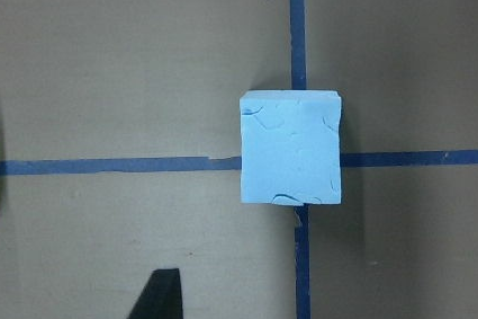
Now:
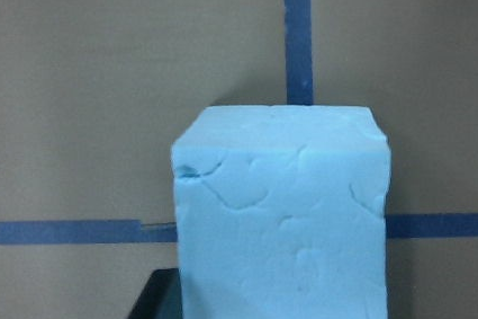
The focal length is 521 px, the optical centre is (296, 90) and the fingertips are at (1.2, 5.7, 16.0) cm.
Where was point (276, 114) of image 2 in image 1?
[286, 92]
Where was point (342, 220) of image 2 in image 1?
[319, 134]
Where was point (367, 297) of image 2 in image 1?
[331, 172]
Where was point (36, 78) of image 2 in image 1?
[154, 75]
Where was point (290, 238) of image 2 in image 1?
[295, 144]
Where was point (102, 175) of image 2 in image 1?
[188, 130]
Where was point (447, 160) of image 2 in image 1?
[380, 121]
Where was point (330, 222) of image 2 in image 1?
[313, 135]
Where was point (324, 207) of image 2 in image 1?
[310, 128]
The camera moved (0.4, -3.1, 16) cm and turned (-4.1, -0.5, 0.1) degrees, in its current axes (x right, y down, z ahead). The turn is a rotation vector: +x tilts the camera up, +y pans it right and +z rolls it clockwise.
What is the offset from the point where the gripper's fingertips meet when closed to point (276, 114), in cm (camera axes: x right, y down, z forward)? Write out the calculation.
In image 1: (286, 92)
Lens distortion: small
With the camera's turn undone = (286, 92) rotated by (4.1, 0.5, -0.1) degrees = (291, 55)
Shift in y = 55 - 114 = -59 px
Pixels from centre = 55 - 90 = -35 px
Depth = (focal length * move down - pixels from centre * move ahead) / shift = (521 * (-3.1) - (-35) * 16) / (-59) = (-1615.1 - (-560)) / (-59) = -1055.1 / (-59) = 17.9 cm
Right of the camera = (x - centre x) * depth / focal length = (276 - 296) * 17.9 / 521 = -0.7 cm
Down from the camera = (y - centre y) * depth / focal length = (114 - 90) * 17.9 / 521 = 0.8 cm
From the fingertips = (right, down, depth) - fingertips = (-0.7, 0.8, 17.9) - (1.2, 5.7, 16.0) = (-1.9, -4.9, 1.9) cm
Would the fingertips close on that exact spot? no
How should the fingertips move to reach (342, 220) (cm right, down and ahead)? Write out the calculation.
In image 1: (319, 134)
Lens distortion: small
With the camera's turn undone = (319, 134) rotated by (4.1, 0.5, -0.1) degrees = (324, 97)
Shift in y = 97 - 220 = -123 px
Pixels from centre = 97 - 90 = 7 px
Depth = (focal length * move down - pixels from centre * move ahead) / shift = (521 * (-3.1) - 7 * 16) / (-123) = (-1615.1 - 112) / (-123) = -1727.1 / (-123) = 14.0 cm
Right of the camera = (x - centre x) * depth / focal length = (342 - 296) * 14.0 / 521 = 1.2 cm
Down from the camera = (y - centre y) * depth / focal length = (220 - 90) * 14.0 / 521 = 3.5 cm
From the fingertips = (right, down, depth) - fingertips = (1.2, 3.5, 14.0) - (1.2, 5.7, 16.0) = (0.0, -2.2, -2.0) cm
Would the fingertips close on that exact spot? no
